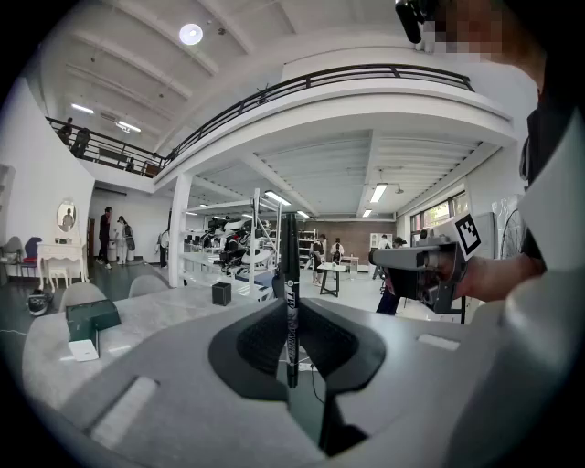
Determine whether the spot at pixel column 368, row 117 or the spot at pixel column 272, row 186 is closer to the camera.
The spot at pixel column 368, row 117 is nearer the lens.
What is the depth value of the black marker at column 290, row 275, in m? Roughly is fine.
The black marker at column 290, row 275 sits about 0.1 m away.
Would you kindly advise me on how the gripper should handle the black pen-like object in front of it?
Please grip it gently but firmly around the middle of its barrel, keeping it upright and steady.
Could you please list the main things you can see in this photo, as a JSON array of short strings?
["black marker", "gripper", "table", "chairs", "small black box", "dark green object", "shelving rack", "white vanity table with mirror", "balcony railing", "ceiling lights", "people", "handheld device with a black-and-white square tag"]
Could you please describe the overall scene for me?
This is a wide, fisheye view of a bright, white-walled indoor space with an upper balcony and dark railings. A gripper is in the foreground over a pale table, and a person on the right is holding a device with a black-and-white tag. Further back there are loaded shelves, furniture and several people standing around.
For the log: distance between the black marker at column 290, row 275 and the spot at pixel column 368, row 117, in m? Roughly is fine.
About 1.7 m, straight-line.
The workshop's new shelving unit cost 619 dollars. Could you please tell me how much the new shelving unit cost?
The new shelving unit cost 619 dollars.
